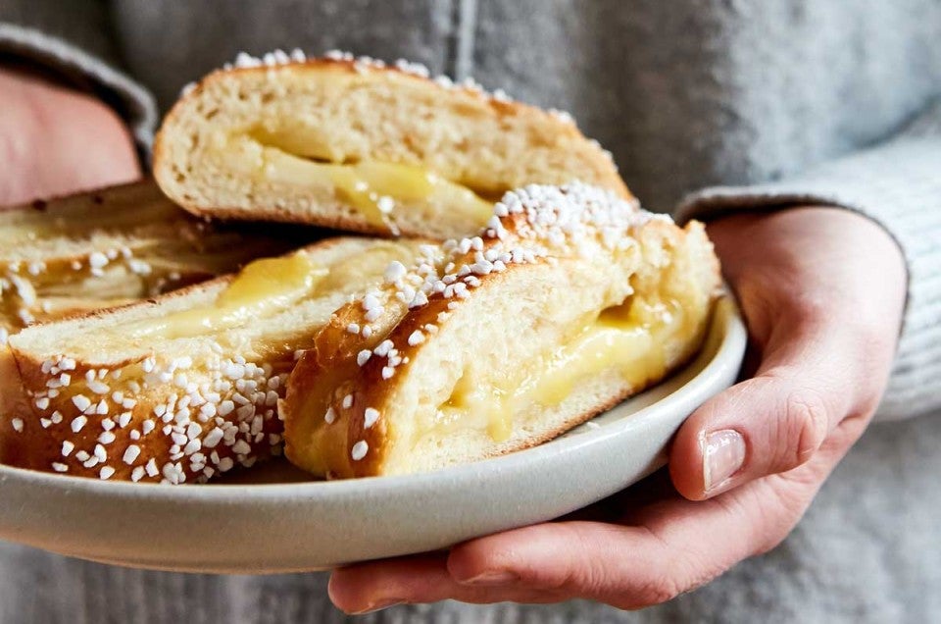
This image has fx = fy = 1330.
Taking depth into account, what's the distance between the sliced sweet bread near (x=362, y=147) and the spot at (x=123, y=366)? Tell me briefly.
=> Roughly 97 mm in a straight line.
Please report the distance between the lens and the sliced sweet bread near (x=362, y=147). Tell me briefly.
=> 347 mm, roughly.
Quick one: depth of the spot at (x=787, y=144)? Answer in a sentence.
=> It's 415 mm away.
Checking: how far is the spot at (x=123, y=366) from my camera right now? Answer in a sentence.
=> It's 279 mm away.
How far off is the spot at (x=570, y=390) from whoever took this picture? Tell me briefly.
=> Close to 295 mm.
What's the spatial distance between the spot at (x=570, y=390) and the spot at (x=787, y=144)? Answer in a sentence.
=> I'd say 159 mm.
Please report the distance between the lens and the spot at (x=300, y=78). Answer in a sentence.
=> I'd say 341 mm.
